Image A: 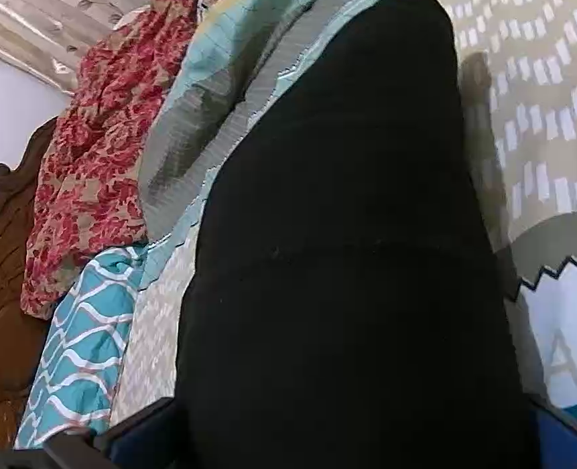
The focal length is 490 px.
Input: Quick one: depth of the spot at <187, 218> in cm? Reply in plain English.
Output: I'd say 72.2cm.
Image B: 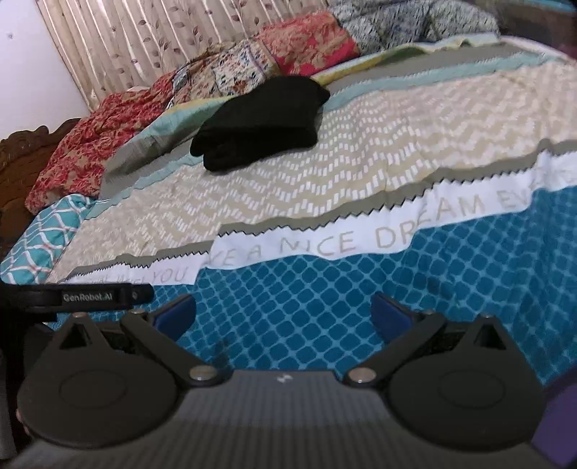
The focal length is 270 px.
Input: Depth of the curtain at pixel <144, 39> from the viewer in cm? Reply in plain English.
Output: About 99.7cm from the camera.
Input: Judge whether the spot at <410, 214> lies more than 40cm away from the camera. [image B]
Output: no
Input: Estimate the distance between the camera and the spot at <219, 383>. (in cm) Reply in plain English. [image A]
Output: Maybe 11.3cm.
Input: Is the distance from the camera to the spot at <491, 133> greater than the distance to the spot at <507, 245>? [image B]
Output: yes
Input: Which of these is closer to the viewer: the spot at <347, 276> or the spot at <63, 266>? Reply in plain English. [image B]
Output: The spot at <347, 276>, it seems.
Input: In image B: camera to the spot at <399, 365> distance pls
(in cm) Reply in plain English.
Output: Maybe 5.9cm.
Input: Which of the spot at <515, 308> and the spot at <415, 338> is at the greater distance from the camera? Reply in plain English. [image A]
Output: The spot at <515, 308>, it's more distant.
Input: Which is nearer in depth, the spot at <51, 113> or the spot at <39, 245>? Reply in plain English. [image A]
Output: The spot at <39, 245> is closest.
